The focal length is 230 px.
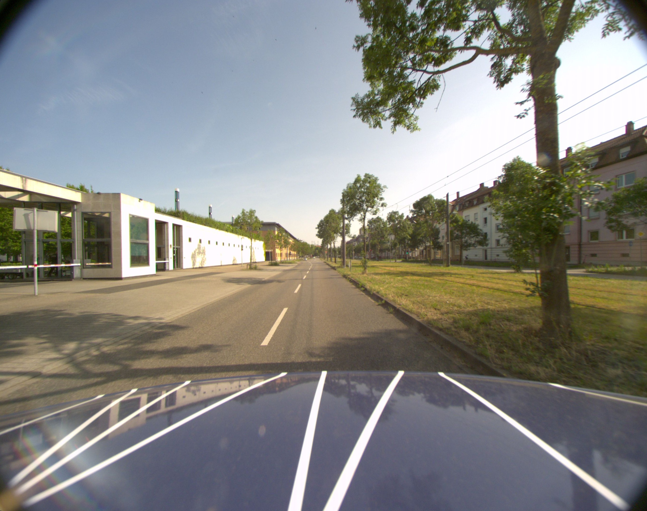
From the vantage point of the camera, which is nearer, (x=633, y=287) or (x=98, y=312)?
(x=98, y=312)

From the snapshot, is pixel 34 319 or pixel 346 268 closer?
pixel 34 319

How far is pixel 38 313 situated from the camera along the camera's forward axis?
22.6 ft

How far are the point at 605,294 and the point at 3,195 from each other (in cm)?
2894

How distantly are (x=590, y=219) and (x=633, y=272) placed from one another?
25.6m

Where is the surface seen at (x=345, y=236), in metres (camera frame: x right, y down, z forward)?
(2.31, -2.36, 25.40)

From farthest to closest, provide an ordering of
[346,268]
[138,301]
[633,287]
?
[346,268] > [633,287] > [138,301]

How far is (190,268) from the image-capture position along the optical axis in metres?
26.5

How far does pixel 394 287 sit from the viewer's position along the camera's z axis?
10246 mm

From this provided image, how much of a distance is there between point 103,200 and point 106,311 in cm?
1133

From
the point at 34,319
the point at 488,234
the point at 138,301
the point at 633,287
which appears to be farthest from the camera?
the point at 488,234

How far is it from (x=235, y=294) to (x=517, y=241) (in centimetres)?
1067

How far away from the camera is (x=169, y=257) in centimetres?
2280

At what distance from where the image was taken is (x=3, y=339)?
4825 mm

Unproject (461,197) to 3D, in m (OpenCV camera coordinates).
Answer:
(37.42, -16.59, 62.28)

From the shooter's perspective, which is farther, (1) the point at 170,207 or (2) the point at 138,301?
(1) the point at 170,207

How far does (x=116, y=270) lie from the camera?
14.5 m

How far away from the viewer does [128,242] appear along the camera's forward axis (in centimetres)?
1502

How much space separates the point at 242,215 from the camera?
2838 centimetres

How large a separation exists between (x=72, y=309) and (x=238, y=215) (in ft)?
74.8

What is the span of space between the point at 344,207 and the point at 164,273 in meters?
17.4

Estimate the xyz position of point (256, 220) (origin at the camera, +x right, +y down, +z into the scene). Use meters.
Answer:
(-8.86, -4.79, 29.40)

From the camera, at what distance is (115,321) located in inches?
243
